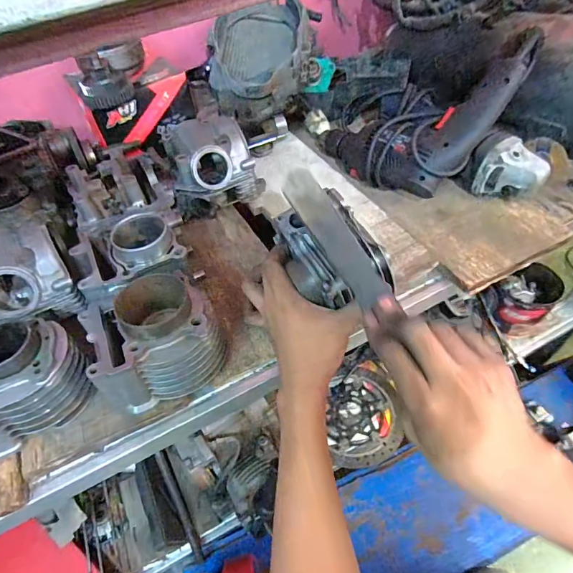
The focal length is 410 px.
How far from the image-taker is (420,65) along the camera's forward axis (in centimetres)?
68.6

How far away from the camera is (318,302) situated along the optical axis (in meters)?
0.41

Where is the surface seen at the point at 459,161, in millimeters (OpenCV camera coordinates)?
(221, -160, 531)

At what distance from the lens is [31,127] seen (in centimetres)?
65.1

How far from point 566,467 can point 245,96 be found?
24.48 inches

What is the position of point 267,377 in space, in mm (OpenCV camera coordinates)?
(-21, 103, 455)

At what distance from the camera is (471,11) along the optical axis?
0.63 meters

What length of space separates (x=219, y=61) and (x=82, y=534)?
88.6cm

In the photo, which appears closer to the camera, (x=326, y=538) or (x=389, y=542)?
(x=326, y=538)

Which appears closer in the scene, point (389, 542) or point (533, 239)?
point (533, 239)

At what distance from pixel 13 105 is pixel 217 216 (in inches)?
16.87

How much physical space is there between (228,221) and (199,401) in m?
0.28

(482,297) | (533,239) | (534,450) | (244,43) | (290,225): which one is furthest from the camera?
(482,297)

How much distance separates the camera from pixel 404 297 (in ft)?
1.64

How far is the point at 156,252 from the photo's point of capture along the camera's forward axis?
1.561ft

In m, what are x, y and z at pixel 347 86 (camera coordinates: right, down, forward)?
(0.101, -0.334, 0.691)

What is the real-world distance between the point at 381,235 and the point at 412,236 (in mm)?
41

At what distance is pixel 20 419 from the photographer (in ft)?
1.25

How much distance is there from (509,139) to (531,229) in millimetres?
119

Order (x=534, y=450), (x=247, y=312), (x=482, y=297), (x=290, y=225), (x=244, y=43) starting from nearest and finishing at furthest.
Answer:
(x=534, y=450) → (x=290, y=225) → (x=247, y=312) → (x=244, y=43) → (x=482, y=297)

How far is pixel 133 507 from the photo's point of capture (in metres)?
0.83

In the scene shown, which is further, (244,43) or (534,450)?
(244,43)

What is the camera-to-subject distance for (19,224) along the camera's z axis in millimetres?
481
